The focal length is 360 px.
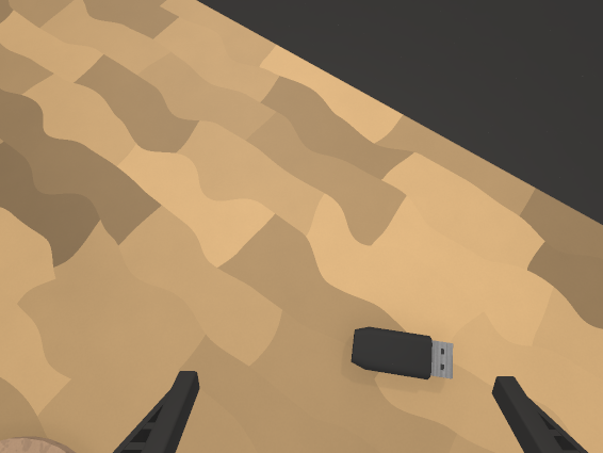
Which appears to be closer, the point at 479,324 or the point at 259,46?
the point at 479,324

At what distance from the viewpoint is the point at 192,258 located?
6.92 inches

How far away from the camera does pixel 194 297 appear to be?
0.169 metres

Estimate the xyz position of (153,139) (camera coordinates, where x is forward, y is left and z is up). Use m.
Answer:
(0.203, 0.083, 0.049)

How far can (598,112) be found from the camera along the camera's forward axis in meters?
1.116

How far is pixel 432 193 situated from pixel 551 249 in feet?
0.199

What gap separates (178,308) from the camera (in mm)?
167

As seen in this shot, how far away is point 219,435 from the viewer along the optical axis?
0.483ft

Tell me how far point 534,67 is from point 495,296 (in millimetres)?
1380

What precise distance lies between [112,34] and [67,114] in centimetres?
6.4

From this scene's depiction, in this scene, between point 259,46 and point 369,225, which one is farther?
point 259,46

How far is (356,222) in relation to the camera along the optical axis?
17.7cm

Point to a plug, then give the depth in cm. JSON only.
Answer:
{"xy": [402, 353], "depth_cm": 14.6}

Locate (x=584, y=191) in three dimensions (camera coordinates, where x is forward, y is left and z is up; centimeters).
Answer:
(102.3, -83.3, 10.3)

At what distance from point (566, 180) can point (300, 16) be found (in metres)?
1.074

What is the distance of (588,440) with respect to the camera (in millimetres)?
137

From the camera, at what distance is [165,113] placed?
209 mm
